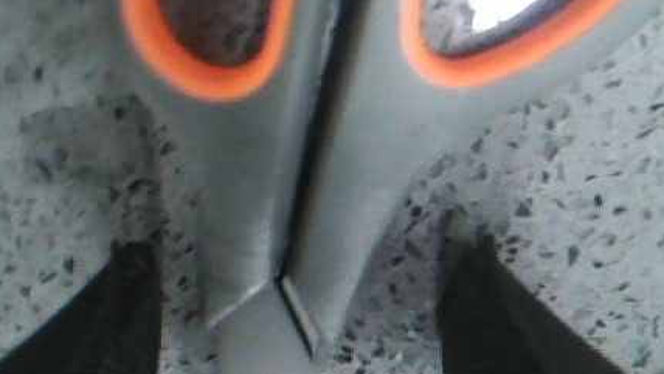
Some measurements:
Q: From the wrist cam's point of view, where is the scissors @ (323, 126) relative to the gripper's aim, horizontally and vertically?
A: Right 0.3cm, up 2.5cm.
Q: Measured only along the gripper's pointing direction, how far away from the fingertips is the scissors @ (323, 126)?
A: 0.9cm.
